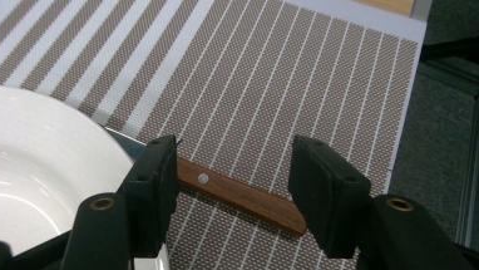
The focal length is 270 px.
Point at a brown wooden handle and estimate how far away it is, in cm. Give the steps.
Pixel: (263, 205)
Opposite edges: (236, 207), (246, 184)
Apparent size = √((246 - 236)² + (207 - 184)²) = 25 px
Real size ≈ 1.4 cm
Distance = focal length · real size / apparent size = 270 · 1.4 / 25 = 15.1 cm
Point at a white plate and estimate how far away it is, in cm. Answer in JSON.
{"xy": [34, 158], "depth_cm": 13.4}
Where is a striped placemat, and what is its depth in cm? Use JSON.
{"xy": [232, 74], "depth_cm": 19.0}
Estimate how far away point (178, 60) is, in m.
0.191
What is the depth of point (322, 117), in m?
0.181
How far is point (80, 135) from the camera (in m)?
0.132
